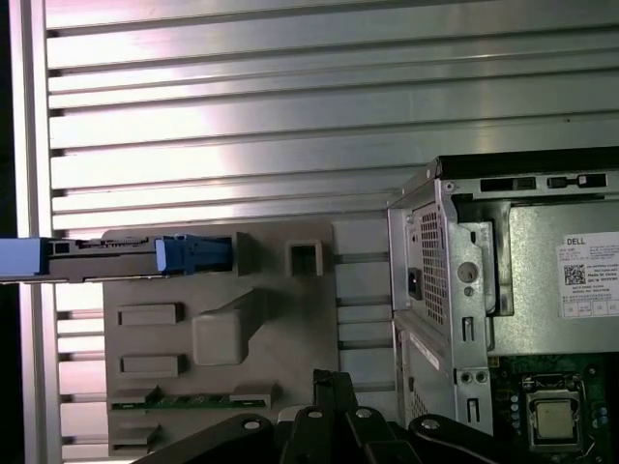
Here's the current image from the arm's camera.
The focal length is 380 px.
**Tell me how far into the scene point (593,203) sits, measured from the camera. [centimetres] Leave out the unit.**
19.2

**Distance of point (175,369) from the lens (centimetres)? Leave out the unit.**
34.1

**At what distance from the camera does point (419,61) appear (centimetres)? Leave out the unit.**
35.8

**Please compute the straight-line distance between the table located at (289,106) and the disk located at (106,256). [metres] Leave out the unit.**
0.224

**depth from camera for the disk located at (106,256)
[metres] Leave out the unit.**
0.207

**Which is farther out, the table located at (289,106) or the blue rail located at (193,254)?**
table

